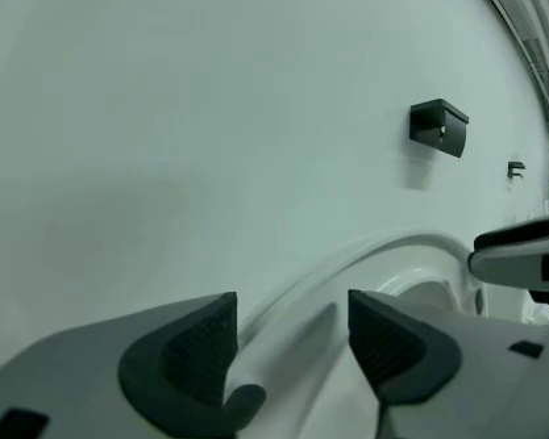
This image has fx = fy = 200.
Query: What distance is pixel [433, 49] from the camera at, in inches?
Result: 16 inches or so.
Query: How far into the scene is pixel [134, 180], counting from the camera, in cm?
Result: Pixel [134, 180] sits about 32 centimetres away.
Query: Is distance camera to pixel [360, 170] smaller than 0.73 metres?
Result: Yes.
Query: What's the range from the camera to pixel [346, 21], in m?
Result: Roughly 0.33 metres from the viewpoint.
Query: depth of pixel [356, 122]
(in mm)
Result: Its depth is about 398 millimetres.
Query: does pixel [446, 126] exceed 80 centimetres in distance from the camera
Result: No.
